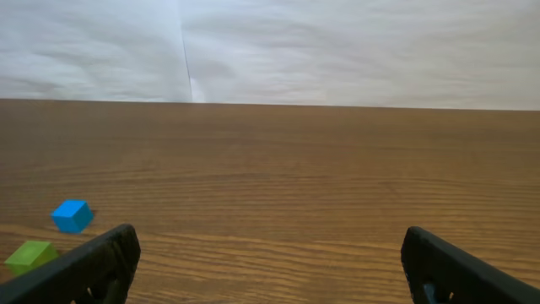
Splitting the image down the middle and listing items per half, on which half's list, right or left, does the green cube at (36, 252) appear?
left
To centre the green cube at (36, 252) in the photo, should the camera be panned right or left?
left
